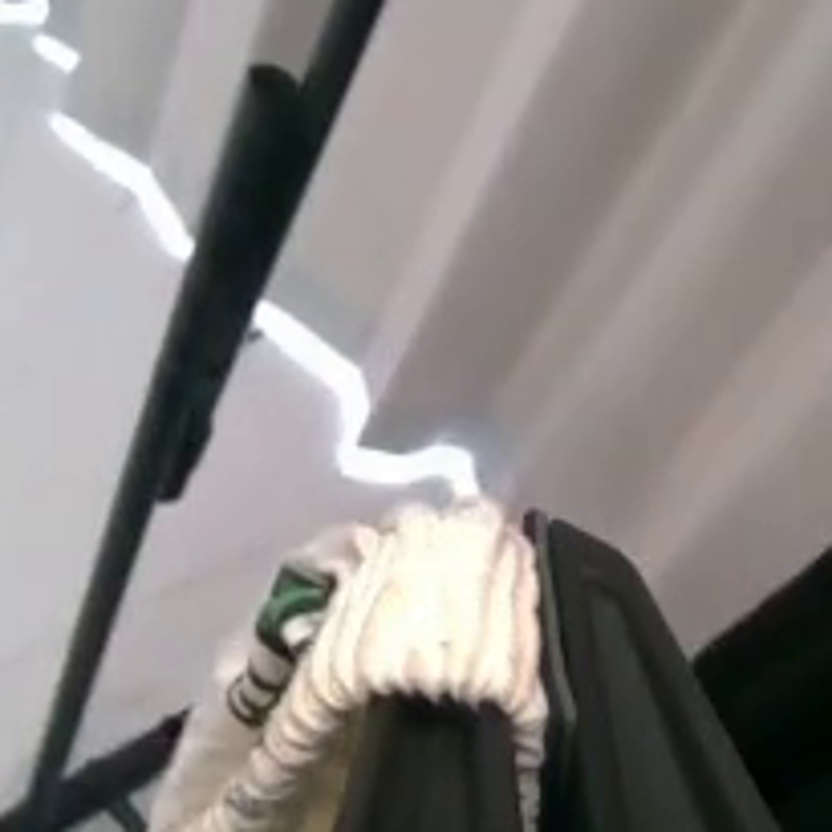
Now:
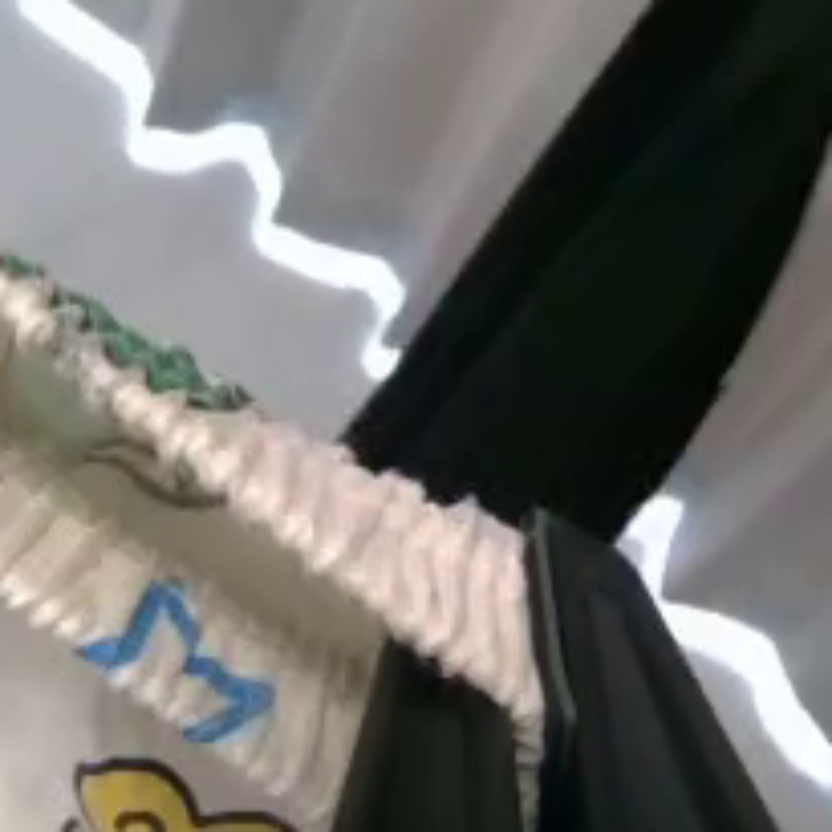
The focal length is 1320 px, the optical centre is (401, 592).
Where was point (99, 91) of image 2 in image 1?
[325, 416]
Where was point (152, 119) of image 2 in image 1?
[373, 451]
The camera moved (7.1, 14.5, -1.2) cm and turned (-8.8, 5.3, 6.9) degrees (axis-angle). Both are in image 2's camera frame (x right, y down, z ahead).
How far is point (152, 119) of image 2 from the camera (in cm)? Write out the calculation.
Same point in image 1: (373, 451)
Lens distortion: small
With the camera's turn undone = (373, 451) rotated by (8.8, -5.3, -6.9) degrees = (218, 252)
Shift in y = 252 − 119 = 133 px
Pixels from centre = 252 − 592 = -340 px
Depth = (focal length × move down − pixels from centre × move ahead) / shift = (1320 × 14.5 − (-340) × (-1.2)) / 133 = (19140 − 408) / 133 = 18732 / 133 = 140.8 cm
